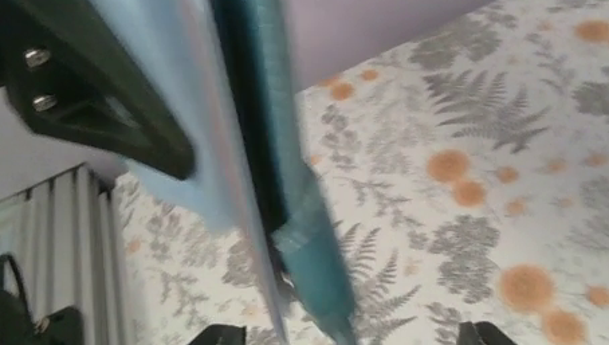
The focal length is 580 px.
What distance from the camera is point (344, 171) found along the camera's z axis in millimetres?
582

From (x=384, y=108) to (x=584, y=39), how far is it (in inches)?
9.03

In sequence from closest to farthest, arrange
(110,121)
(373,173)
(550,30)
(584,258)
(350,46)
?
(110,121), (584,258), (373,173), (550,30), (350,46)

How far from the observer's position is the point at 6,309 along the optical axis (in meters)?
0.432

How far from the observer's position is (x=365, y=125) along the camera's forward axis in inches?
24.26

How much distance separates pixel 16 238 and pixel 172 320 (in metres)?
0.255

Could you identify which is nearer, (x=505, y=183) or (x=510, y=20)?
(x=505, y=183)

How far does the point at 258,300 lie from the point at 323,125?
0.214m

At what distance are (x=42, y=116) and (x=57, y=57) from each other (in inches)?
0.92

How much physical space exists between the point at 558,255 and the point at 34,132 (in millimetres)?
388

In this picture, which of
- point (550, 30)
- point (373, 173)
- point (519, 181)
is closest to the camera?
point (519, 181)

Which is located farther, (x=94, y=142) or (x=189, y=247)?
(x=189, y=247)

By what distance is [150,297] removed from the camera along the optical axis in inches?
21.88

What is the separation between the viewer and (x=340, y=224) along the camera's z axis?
54.0 centimetres

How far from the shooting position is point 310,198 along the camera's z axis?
0.368ft

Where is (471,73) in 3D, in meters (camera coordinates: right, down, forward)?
(0.184, -0.109, 0.617)

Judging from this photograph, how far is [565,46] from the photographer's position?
59.8 cm

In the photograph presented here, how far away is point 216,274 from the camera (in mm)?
547

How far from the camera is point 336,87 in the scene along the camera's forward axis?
673 millimetres

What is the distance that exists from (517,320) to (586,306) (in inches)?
2.03

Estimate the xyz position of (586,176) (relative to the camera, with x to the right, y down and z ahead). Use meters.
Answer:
(0.247, 0.004, 0.486)

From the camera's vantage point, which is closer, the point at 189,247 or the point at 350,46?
the point at 189,247

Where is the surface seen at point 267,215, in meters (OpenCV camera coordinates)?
(-0.007, 0.009, 0.121)
